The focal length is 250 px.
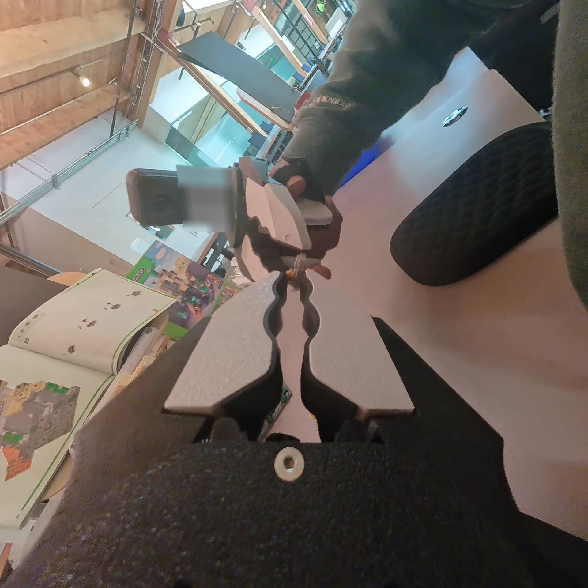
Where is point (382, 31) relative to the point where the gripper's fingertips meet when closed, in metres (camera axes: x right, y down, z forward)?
(0.081, -0.226, 0.077)

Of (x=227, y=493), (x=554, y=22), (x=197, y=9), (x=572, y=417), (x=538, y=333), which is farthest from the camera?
(x=197, y=9)

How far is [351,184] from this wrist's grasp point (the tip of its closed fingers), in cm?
49.3

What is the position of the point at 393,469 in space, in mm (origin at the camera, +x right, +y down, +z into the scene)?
(20, 35, 49)

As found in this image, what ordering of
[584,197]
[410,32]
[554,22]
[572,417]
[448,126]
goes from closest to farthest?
[584,197] < [572,417] < [410,32] < [448,126] < [554,22]

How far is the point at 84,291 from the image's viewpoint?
1.543 feet

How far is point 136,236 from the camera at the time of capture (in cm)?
470.5

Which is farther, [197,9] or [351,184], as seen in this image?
[197,9]

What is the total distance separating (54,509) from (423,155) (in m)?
2.17

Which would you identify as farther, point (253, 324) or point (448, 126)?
point (448, 126)

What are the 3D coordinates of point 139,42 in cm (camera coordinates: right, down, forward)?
(-263.4, -429.3, 421.5)

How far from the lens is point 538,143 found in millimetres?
225

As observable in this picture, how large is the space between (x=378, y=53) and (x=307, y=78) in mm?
4133

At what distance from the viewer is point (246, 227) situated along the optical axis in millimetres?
220

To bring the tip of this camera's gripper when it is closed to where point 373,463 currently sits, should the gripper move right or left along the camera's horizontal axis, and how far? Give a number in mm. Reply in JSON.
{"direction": "right", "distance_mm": 17}

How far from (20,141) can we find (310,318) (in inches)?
216.78

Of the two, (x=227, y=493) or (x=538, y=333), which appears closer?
(x=227, y=493)

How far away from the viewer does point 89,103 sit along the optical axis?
422.5 centimetres

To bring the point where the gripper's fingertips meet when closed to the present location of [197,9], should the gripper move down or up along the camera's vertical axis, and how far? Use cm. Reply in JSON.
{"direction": "up", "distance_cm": 563.1}

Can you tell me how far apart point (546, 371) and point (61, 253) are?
6.18m

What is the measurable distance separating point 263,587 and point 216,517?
0.01 meters

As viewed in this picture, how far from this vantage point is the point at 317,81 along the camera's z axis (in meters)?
0.93

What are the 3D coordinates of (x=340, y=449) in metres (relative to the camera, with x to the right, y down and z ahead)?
(0.010, 0.033, 0.052)

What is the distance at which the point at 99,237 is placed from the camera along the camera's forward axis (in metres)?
4.30

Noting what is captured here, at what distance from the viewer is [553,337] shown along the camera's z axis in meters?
0.16

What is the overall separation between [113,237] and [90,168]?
4.393 ft

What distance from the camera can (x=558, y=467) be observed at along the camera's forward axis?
5.22 inches
